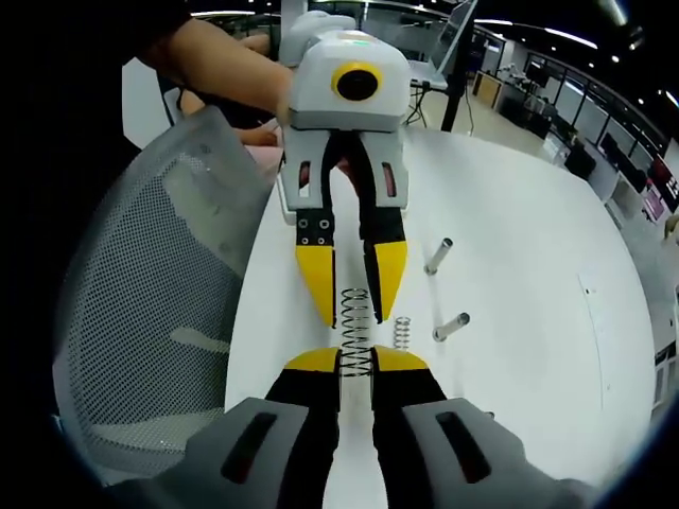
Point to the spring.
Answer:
[355, 328]

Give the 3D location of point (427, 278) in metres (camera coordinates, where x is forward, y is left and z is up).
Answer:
(0.255, -0.093, -0.033)

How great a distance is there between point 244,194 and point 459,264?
12.12 inches

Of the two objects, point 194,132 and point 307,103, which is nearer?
point 307,103

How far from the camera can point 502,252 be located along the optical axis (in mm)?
282

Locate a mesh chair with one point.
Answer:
(171,276)

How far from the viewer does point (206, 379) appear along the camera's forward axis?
181 mm

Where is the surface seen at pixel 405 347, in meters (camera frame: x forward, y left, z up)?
(0.206, -0.057, -0.097)

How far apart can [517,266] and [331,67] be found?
34.0 cm

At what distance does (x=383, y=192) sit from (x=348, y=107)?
57 millimetres

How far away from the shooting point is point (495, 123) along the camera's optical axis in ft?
9.539

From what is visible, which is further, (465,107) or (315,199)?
(465,107)

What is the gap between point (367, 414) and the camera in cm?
16.7

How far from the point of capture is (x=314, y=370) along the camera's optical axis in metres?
0.083

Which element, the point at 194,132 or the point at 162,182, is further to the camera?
the point at 194,132

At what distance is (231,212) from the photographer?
0.262 metres

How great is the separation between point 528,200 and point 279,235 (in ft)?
1.649

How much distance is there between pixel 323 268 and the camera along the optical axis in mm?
125

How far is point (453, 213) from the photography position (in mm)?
324
